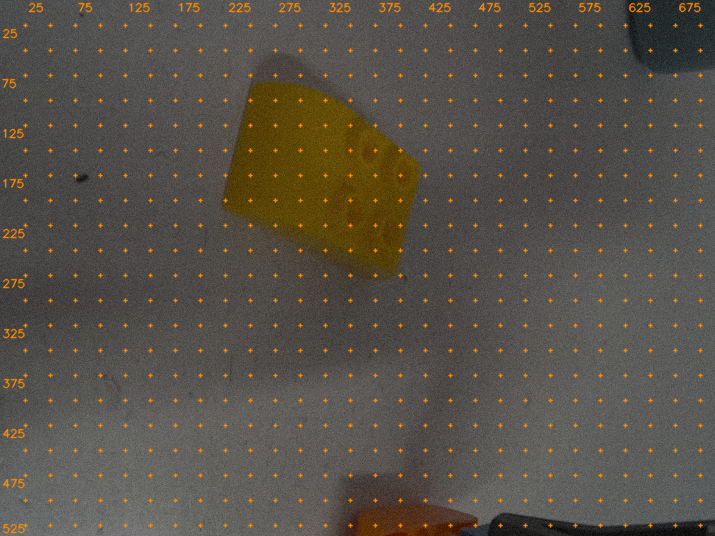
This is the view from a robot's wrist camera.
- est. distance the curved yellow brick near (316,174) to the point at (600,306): 10.6 in.
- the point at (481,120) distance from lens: 10.1 in.
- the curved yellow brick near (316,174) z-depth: 6.3 in.
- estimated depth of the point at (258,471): 6.9 in.
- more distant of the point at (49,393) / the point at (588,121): The point at (588,121).
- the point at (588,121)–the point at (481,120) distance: 4.2 in.
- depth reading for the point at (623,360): 16.6 in.
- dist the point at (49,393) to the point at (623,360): 15.0 in.
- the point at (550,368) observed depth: 13.1 in.
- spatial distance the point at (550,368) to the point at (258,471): 8.0 in.
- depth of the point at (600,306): 15.0 in.
